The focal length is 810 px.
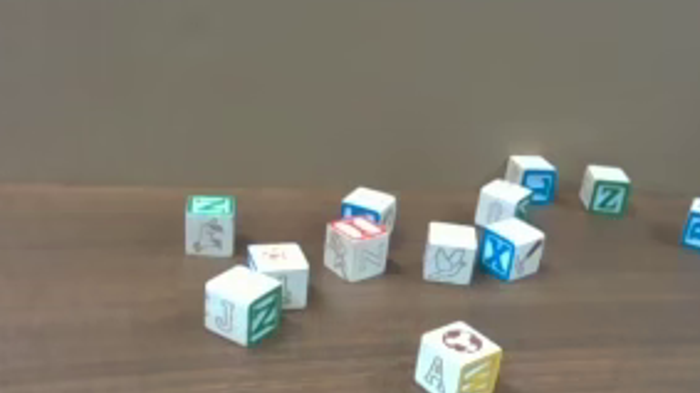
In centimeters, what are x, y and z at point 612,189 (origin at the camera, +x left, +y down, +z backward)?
(-21.1, -0.5, -64.2)

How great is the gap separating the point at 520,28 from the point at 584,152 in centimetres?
12.5

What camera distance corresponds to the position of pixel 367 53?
2.008 feet

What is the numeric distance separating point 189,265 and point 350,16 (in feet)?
0.720

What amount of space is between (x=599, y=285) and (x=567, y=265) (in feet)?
0.100

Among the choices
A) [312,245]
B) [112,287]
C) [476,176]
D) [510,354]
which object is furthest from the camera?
[476,176]

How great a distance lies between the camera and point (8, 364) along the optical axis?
39.9 centimetres

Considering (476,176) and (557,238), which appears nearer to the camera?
(557,238)

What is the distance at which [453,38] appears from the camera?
620 mm

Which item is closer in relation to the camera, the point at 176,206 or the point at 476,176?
the point at 176,206

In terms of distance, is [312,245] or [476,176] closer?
[312,245]

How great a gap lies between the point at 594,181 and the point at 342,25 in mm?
234

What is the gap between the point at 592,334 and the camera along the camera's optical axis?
47.4 cm

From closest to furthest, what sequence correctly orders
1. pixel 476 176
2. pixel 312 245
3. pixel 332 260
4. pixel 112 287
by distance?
pixel 112 287 → pixel 332 260 → pixel 312 245 → pixel 476 176

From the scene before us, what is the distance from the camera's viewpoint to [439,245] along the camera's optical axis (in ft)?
1.666

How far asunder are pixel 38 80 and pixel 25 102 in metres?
0.019

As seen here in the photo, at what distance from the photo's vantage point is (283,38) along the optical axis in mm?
596

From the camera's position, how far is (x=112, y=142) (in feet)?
1.974

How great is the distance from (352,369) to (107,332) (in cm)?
13.4

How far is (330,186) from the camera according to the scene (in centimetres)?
64.6

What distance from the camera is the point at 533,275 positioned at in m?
0.536

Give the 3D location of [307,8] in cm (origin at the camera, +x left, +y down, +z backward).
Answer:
(2.9, -13.1, -59.0)

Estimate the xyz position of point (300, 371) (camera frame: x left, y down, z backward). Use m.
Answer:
(0.026, 0.092, -0.414)
